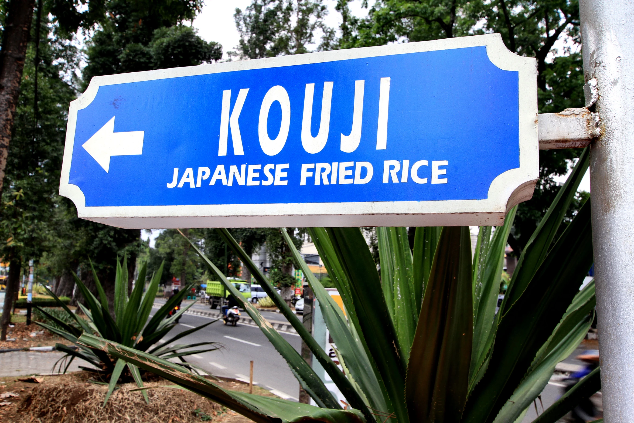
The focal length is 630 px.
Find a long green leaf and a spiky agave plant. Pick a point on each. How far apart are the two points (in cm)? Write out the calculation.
Long green leaf: at (341, 337), depth ≈ 213.3 cm
Spiky agave plant: at (123, 325), depth ≈ 447.1 cm
Gap across the image ≈ 150.1 cm
Depth gap = 447.1 − 213.3 = 233.8 cm
Distance = √(gap across the image² + depth gap²) = √(150.1² + 233.8²) = 277.8 cm
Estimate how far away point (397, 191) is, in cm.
161.4
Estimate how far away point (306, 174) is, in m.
1.667
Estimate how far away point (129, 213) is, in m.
1.738
